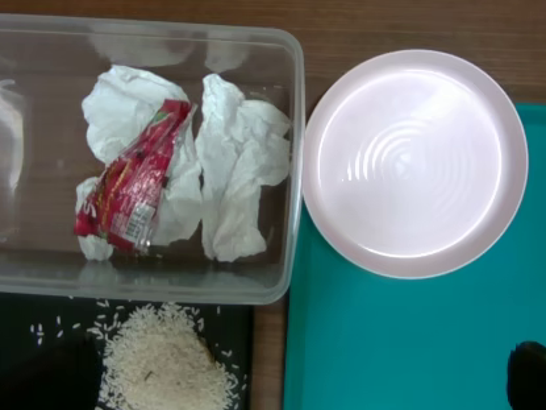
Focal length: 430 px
How far away along the pointing direction is the plate near column 415, row 160 from the gripper fingertips? Roughly is fine.
28cm.
How far left/right must the TCP travel to sit in line with the plate near column 415, row 160? Roughly is fine.
Right: 9cm.
Forward distance along the tool axis, fingertips to the teal tray near column 400, row 344? Roughly is fine.
22cm.
What is the lateral distance, with direction, from the gripper tips to the teal tray near column 400, row 344? Roughly is fine.
Right: 8cm.
